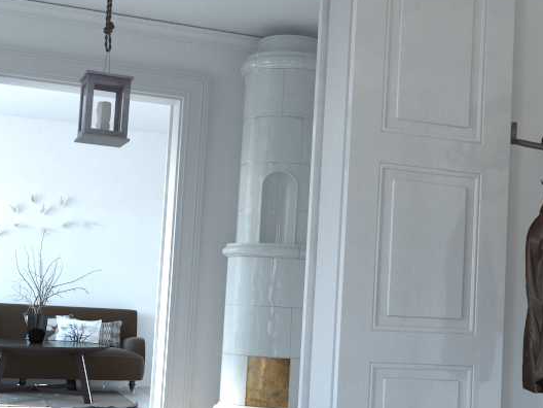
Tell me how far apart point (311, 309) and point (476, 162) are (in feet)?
2.79

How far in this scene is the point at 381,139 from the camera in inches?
130

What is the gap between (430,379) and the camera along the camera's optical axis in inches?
129

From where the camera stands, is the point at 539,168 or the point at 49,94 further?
the point at 49,94

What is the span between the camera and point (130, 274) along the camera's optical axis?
10.1m

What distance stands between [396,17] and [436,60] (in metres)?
0.22

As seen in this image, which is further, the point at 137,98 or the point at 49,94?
the point at 49,94

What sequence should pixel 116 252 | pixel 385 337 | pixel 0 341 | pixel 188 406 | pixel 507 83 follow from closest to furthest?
pixel 385 337, pixel 507 83, pixel 188 406, pixel 0 341, pixel 116 252

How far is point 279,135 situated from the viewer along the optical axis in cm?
593

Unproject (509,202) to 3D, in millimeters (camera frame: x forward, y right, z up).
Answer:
(3541, 935, 6)

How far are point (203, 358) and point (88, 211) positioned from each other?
419 centimetres

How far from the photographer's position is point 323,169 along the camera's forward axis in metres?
3.52

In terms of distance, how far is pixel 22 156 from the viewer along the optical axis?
32.2 feet

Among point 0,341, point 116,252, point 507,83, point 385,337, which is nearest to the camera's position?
point 385,337

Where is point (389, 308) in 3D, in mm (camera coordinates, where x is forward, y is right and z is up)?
(3250, 423, -375)

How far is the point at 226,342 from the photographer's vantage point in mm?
5917

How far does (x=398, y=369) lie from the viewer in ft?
10.7

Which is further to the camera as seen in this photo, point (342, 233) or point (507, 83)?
point (507, 83)

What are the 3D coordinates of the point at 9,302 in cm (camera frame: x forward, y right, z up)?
(965, -273, -103)

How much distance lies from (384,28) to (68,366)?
6356 mm

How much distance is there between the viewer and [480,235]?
3392 mm

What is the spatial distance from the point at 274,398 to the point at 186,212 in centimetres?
139

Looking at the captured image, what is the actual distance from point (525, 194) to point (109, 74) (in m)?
2.08
